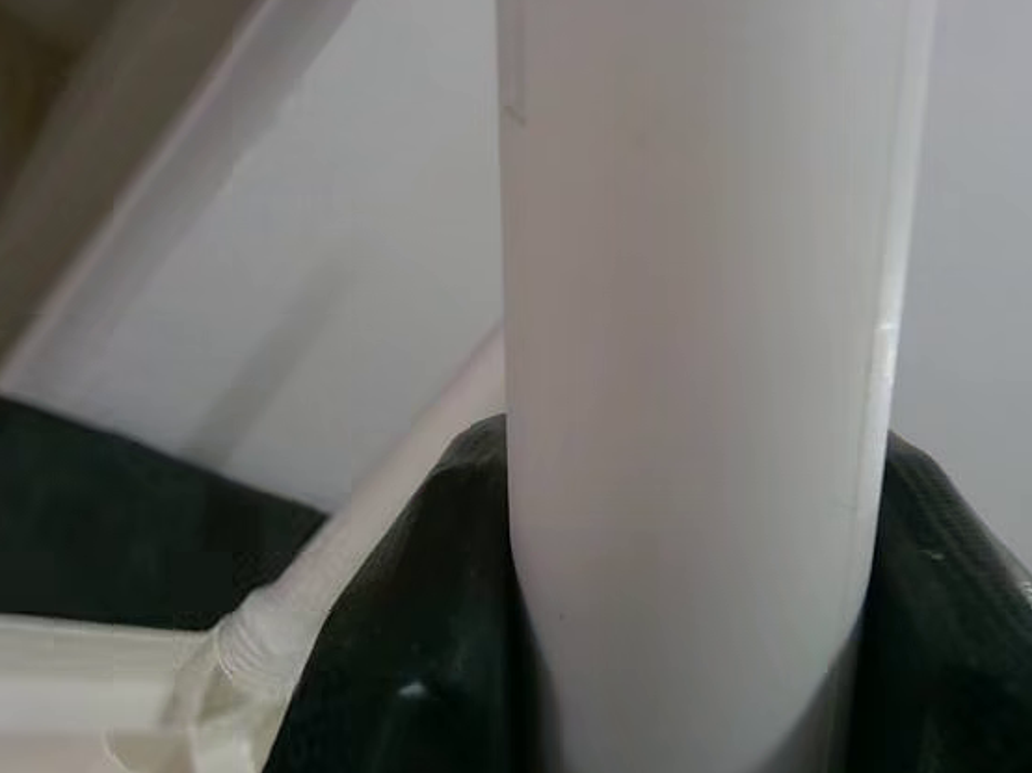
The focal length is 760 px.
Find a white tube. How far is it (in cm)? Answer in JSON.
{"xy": [711, 116], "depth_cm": 5.4}
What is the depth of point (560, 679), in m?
0.06
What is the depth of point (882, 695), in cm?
6.1
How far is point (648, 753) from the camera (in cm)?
6.2
